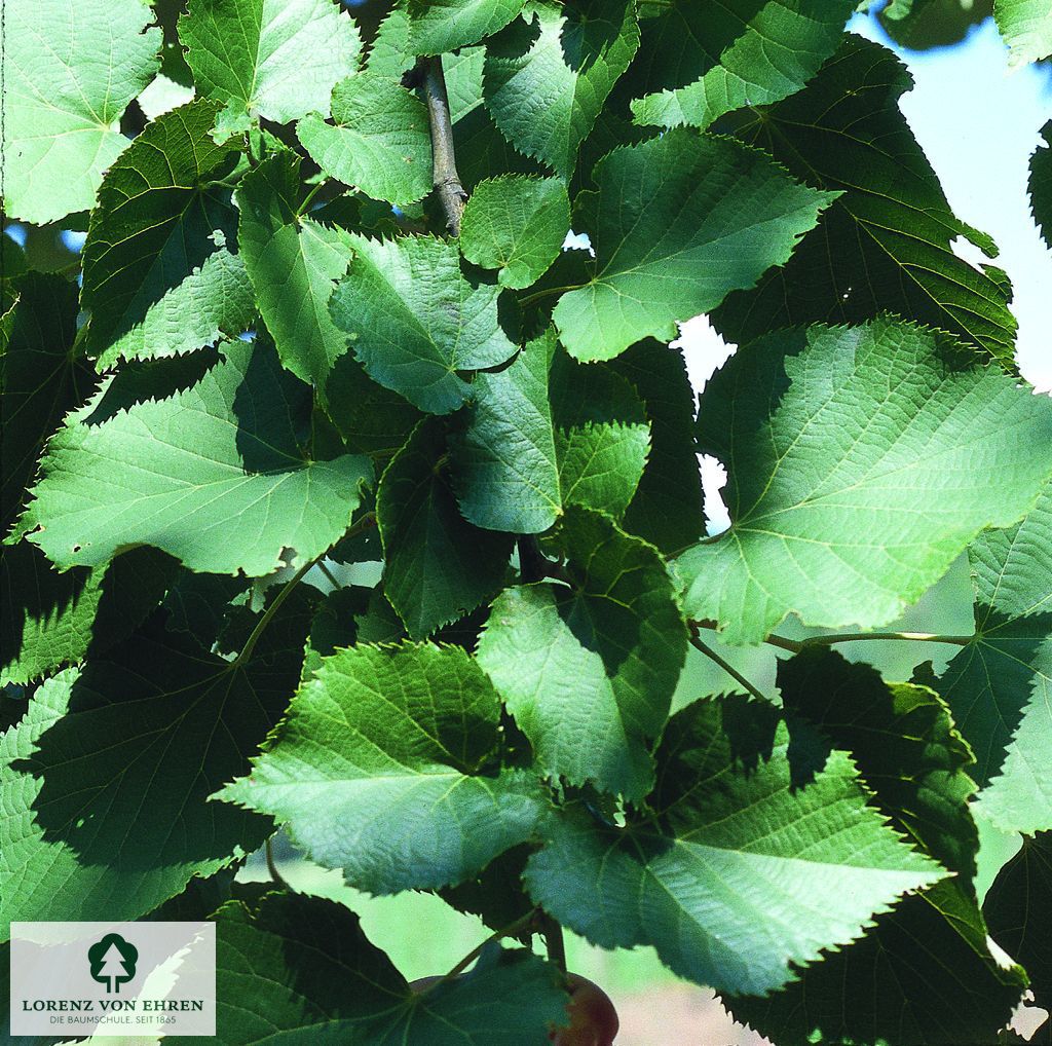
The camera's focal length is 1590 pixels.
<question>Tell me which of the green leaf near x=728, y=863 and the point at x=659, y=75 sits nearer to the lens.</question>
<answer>green leaf near x=728, y=863</answer>
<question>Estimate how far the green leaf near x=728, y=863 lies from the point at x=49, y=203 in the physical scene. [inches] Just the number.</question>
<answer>11.8</answer>
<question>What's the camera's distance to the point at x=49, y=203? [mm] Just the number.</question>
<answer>515</answer>
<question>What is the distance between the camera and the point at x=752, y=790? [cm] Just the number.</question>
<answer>42.0</answer>
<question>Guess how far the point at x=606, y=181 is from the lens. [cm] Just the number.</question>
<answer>46.2</answer>
